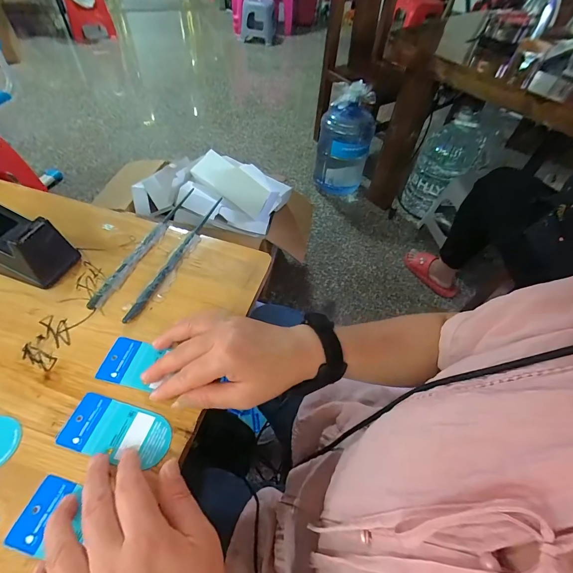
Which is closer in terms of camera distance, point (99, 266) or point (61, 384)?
point (61, 384)

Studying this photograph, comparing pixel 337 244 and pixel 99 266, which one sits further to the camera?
pixel 337 244

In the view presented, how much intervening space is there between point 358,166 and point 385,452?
1.521 meters

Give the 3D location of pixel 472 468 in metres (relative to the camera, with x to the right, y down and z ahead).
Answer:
(0.121, 0.119, 0.209)

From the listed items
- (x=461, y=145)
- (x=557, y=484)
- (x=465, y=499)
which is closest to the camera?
(x=557, y=484)

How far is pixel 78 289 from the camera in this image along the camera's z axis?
376mm

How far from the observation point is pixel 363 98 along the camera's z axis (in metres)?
1.499

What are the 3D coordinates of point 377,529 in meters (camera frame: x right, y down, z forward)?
(0.067, 0.178, 0.235)

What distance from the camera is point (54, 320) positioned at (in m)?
0.349

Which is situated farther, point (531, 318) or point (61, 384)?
point (61, 384)

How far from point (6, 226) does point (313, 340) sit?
0.363 metres

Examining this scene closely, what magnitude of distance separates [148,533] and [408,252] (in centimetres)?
145.0

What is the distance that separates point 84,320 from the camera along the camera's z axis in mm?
353

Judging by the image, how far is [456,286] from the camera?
1368mm

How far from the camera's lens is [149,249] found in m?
0.418

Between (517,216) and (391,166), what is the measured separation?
59.6 centimetres

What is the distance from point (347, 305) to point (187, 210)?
706 millimetres

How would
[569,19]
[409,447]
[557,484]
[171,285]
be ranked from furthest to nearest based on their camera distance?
[569,19] > [171,285] > [409,447] > [557,484]

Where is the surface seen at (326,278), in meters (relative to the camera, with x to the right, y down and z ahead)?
(0.169, -0.035, 1.372)

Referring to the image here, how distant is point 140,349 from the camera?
1.100 feet

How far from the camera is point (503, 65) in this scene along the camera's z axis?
1110 millimetres

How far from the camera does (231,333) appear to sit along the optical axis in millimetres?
296

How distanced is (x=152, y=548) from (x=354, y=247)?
4.604 ft
